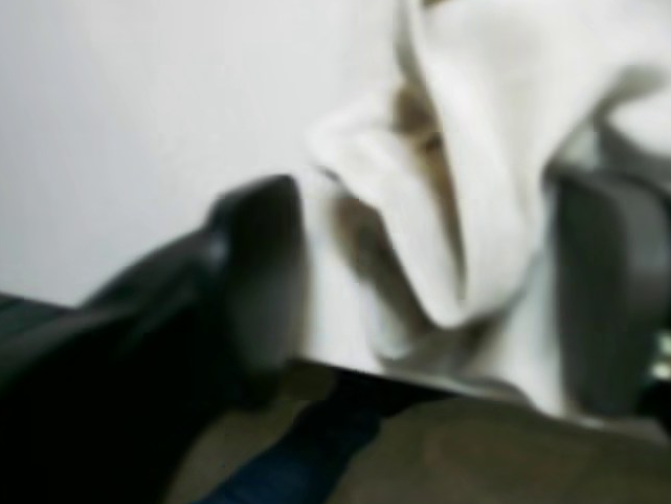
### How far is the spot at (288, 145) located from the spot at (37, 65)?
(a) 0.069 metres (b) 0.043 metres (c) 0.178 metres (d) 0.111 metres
(a) 0.069 metres

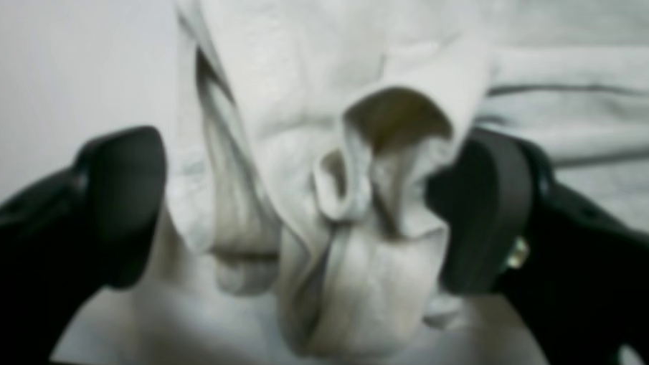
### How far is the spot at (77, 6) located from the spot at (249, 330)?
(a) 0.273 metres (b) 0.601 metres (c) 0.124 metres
(c) 0.124 metres

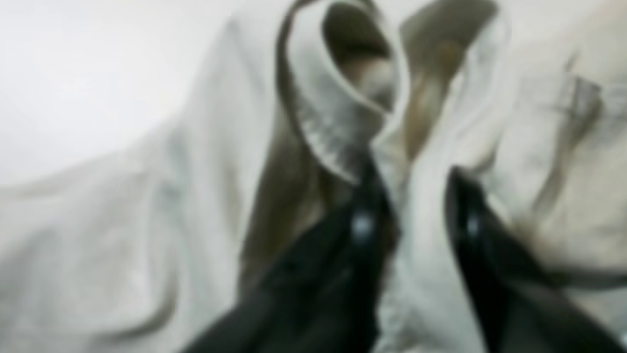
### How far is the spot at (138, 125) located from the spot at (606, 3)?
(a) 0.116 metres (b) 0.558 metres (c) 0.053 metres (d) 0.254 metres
(d) 0.254 metres

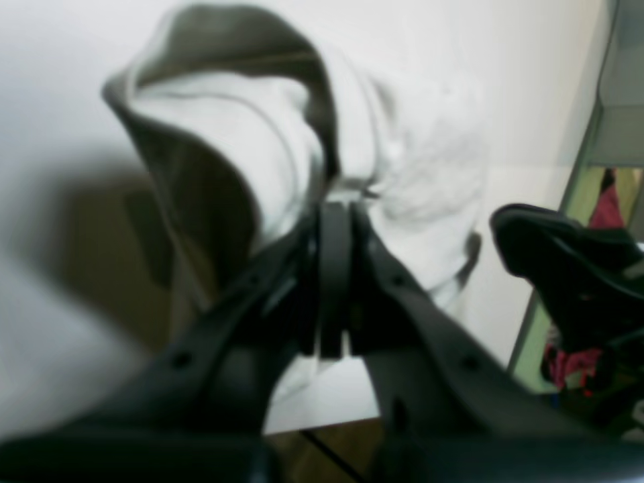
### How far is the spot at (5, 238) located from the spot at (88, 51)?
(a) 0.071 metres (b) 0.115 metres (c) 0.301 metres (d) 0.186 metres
(a) 0.071 metres

